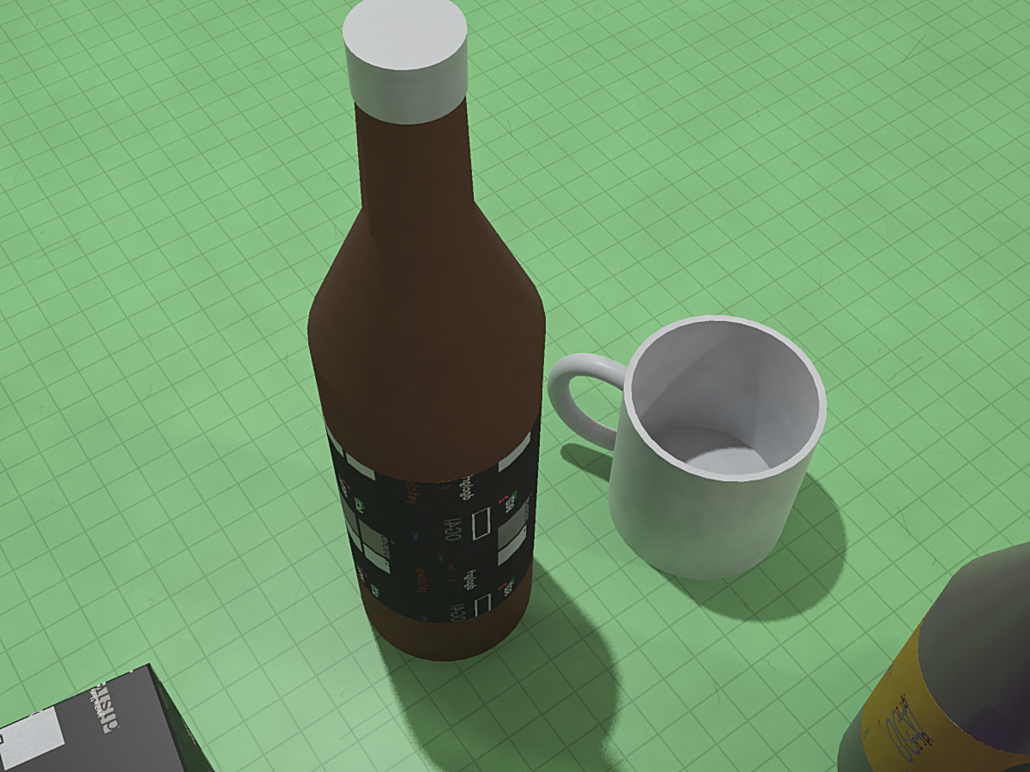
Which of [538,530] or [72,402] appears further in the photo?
[72,402]

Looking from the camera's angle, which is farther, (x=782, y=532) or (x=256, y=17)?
(x=256, y=17)

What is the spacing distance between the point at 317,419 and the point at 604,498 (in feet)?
0.47

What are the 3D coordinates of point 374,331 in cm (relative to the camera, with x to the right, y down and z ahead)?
(-4.1, -1.6, 35.3)

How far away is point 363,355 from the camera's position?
35.9 cm

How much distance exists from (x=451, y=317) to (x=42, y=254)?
38.1 centimetres

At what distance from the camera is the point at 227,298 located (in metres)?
0.63

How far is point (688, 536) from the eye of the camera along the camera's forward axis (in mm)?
511

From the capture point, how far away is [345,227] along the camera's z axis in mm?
660

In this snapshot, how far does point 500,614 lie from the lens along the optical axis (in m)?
0.50

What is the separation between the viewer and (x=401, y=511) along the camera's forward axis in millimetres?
413

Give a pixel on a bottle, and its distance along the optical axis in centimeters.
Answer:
[428,353], 35.3 centimeters

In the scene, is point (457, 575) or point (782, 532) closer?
point (457, 575)

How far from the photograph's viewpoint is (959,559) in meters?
0.55

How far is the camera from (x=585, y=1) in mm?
773

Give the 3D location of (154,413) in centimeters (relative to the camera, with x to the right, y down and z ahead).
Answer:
(-17.5, 1.4, 58.9)

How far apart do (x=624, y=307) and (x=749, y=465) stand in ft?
0.37

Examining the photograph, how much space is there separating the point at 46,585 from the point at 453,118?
0.34m
